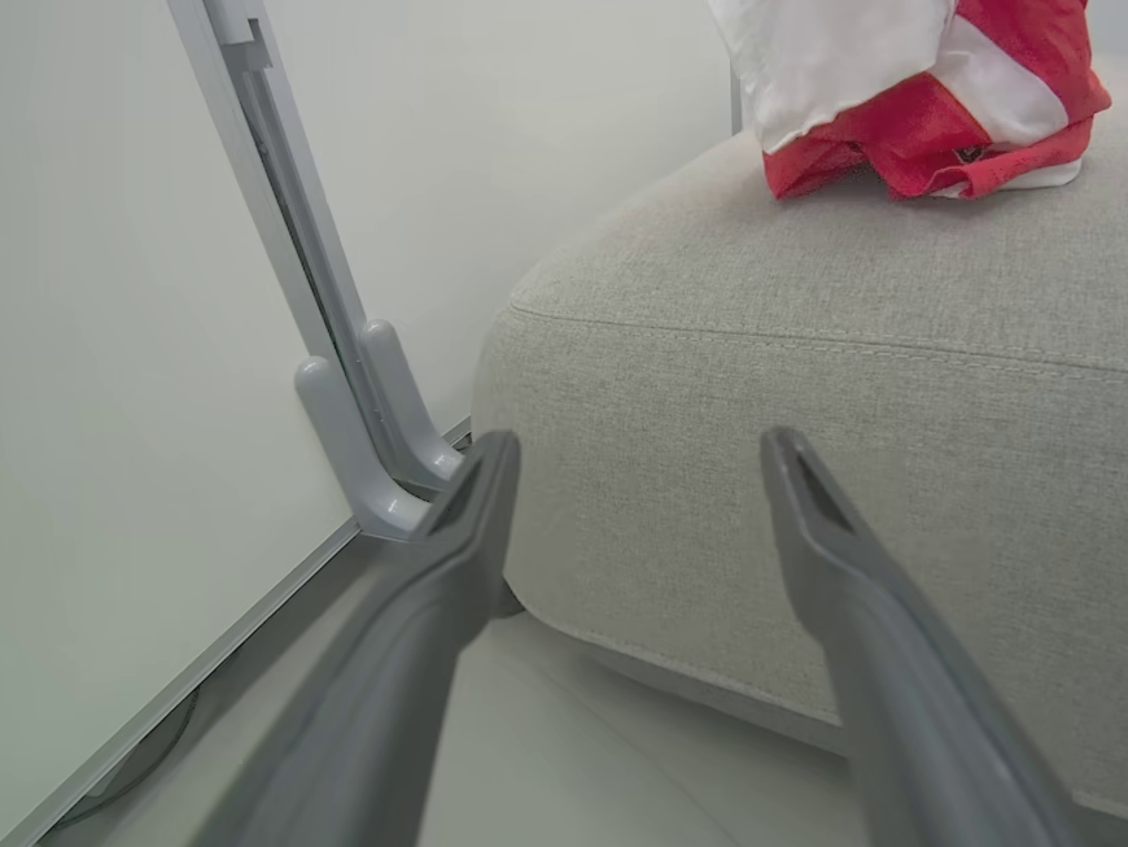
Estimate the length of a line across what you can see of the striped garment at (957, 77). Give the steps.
Actual span ≈ 17.4 cm
Opposite edges: (737, 77), (1097, 77)
Span in pixels = 1097 − 737 = 360 px
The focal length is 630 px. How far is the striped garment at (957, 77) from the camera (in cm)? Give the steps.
Distance = focal length × actual span ÷ span in pixels = 630 × 17.4 ÷ 360 = 30.4 cm
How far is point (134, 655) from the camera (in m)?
0.45
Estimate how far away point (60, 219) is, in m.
0.38
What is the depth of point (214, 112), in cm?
45.6
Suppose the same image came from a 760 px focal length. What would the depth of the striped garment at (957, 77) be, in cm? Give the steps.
Distance = focal length × actual span ÷ span in pixels = 760 × 17.4 ÷ 360 = 36.7 cm
